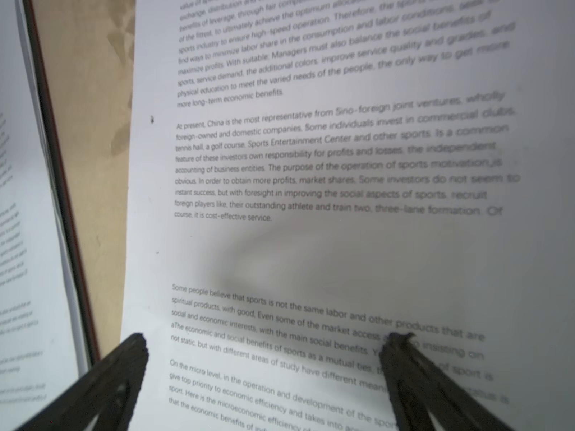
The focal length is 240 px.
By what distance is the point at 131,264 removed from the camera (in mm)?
138

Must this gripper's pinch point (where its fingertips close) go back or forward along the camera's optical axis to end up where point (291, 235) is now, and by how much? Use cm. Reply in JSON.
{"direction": "forward", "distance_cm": 2.1}

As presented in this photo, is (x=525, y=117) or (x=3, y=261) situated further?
(x=3, y=261)

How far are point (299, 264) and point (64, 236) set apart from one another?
0.160 metres

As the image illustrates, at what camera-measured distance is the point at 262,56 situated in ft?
0.382

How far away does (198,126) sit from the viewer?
12.6 centimetres

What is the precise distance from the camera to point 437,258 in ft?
0.333

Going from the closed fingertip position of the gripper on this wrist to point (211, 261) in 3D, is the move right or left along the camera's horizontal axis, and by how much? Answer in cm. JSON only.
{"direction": "left", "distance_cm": 3.1}

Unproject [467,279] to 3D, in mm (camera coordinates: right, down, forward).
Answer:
(68, 23, 99)

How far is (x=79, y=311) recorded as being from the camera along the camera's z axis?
0.146m

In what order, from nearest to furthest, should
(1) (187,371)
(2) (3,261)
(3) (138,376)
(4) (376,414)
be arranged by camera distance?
(3) (138,376) → (4) (376,414) → (1) (187,371) → (2) (3,261)

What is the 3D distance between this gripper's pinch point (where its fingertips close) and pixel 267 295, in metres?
0.027

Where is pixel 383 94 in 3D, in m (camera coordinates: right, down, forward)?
(0.039, -0.047, 0.104)

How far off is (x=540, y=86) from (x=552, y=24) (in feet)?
0.065

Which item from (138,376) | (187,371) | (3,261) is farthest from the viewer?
(3,261)

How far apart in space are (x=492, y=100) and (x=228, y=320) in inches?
5.56

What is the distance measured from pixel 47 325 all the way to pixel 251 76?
207 mm

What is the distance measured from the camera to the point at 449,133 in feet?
0.324

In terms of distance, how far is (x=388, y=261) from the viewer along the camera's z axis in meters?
0.106

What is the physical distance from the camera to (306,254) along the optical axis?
11.3 centimetres

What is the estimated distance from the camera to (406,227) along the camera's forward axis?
104 millimetres

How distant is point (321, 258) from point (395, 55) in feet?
0.279

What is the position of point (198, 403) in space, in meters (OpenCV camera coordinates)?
(-0.048, 0.095, 0.127)

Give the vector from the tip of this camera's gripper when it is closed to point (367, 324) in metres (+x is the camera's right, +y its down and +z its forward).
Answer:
(0.043, -0.006, 0.012)

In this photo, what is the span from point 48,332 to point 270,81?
215 mm

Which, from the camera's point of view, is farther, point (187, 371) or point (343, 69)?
point (187, 371)

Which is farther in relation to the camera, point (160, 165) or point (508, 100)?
point (160, 165)
